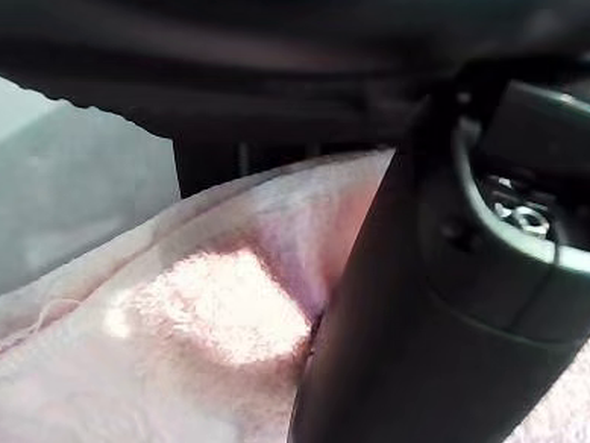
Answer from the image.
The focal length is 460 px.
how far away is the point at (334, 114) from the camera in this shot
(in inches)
The camera is 2.6 inches from the point at (334, 114).
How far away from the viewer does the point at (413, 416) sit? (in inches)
Depth: 2.7 inches.
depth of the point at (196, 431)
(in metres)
Approximately 0.127 metres.
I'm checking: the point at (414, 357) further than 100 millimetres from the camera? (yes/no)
No.
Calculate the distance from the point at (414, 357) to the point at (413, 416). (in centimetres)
They're about 1.2 centimetres apart.
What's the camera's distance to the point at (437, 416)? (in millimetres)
It's about 67 millimetres away.
